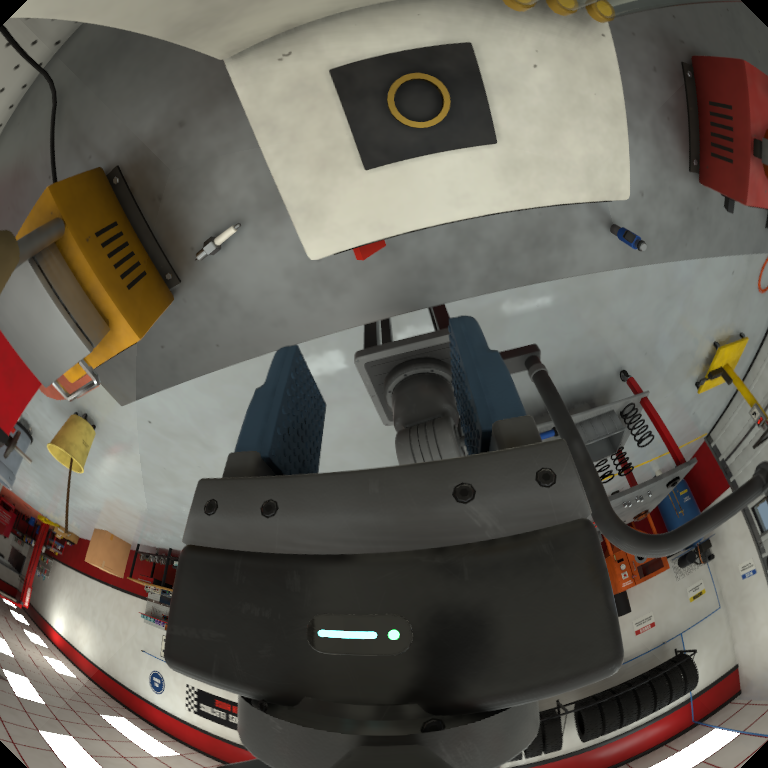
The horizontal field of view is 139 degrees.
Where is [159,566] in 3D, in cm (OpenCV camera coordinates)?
(-522.9, 425.0, 517.4)

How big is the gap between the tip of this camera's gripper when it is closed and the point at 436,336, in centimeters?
37.9

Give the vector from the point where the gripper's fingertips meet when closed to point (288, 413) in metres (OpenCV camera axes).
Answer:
(-0.031, 0.018, -0.028)

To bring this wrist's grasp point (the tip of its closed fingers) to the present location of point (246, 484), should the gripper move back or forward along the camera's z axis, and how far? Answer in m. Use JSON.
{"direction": "back", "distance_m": 0.060}

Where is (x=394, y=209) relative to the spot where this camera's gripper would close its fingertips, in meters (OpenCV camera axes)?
(0.011, -0.149, 0.123)

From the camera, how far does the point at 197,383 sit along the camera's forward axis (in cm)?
174.9

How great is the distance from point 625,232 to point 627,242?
0.66 inches

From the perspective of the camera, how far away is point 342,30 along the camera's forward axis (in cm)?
13.4

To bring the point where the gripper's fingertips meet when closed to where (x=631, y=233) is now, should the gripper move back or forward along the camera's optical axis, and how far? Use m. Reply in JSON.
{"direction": "forward", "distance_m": 0.178}

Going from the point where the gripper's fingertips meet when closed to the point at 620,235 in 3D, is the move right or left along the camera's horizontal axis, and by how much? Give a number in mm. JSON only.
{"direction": "right", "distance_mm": 349}

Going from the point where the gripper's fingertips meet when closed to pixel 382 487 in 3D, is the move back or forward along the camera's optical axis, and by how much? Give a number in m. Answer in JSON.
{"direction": "back", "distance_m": 0.067}

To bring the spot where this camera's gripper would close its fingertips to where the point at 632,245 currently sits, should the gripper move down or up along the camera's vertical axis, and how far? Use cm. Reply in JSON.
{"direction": "up", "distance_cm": 18.8}

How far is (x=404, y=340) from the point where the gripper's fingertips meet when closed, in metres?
0.385

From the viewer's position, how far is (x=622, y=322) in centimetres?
153.6

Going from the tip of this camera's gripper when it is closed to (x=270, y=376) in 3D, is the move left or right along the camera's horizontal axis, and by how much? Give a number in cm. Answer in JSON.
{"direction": "left", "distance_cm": 4.0}

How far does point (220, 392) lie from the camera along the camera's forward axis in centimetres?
181.1

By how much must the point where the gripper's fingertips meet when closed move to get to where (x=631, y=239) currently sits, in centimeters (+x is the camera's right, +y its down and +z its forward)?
(34.8, -19.5, 18.2)

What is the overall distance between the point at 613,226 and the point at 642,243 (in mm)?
69

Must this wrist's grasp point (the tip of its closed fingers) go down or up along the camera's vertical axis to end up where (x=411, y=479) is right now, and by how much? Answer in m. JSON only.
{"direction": "down", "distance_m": 0.028}
